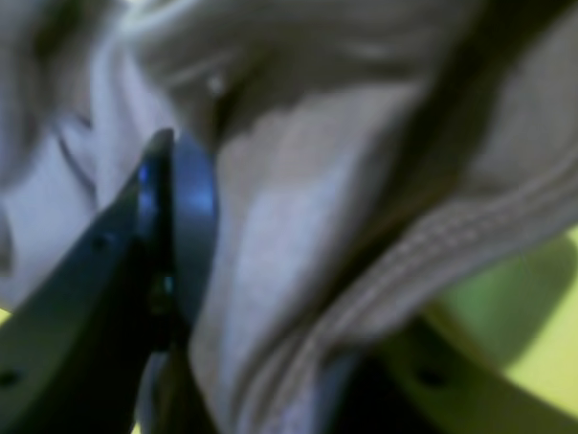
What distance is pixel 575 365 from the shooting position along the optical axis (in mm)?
244

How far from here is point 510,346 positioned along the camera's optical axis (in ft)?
0.81

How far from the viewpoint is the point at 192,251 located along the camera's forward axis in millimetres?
96

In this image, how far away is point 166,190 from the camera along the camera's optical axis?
96 millimetres

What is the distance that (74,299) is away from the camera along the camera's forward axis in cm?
7.1

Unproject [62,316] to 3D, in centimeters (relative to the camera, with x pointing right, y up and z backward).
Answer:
(-3.0, -1.3, -6.7)

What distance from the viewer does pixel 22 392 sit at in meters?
0.05

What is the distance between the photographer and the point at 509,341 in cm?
24.6

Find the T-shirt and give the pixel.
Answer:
(365, 87)

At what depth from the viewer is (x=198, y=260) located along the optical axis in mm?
96
